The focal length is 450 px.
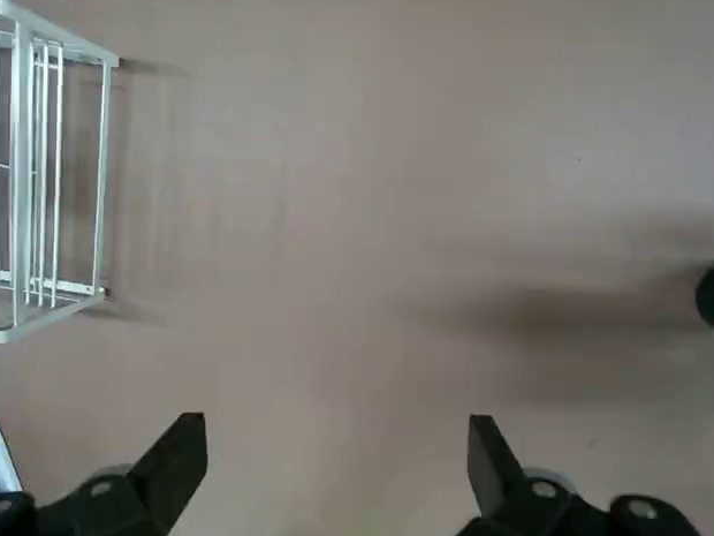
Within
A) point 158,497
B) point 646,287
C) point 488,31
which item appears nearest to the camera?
point 158,497

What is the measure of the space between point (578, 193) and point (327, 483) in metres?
0.537

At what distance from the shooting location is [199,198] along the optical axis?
1.928ft

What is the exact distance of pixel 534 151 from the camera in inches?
22.10

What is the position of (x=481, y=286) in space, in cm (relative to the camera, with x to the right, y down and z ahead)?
(16.7, 2.5, 59.4)

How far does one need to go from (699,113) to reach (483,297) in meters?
0.348

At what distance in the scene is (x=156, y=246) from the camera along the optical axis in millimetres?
601

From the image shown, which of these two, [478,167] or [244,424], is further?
[244,424]

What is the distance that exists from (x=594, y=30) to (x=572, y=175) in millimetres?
171

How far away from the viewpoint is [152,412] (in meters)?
0.645

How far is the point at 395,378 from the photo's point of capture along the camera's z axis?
2.039 feet

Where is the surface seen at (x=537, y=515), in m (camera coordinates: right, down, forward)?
(0.036, 0.049, 0.086)

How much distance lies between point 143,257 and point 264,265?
0.541 ft

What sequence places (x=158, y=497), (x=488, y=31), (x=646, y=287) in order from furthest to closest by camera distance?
(x=646, y=287), (x=488, y=31), (x=158, y=497)

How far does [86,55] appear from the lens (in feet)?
1.814

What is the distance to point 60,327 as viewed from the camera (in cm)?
62.7

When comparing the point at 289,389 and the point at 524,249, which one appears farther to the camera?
the point at 289,389

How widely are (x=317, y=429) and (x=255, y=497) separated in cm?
15.0

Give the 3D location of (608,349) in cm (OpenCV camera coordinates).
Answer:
(34.6, 11.2, 60.3)

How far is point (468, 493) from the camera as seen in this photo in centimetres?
65.0

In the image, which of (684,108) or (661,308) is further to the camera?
(661,308)

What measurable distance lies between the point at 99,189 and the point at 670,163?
0.735 m

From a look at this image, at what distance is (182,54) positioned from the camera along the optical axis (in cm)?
55.7
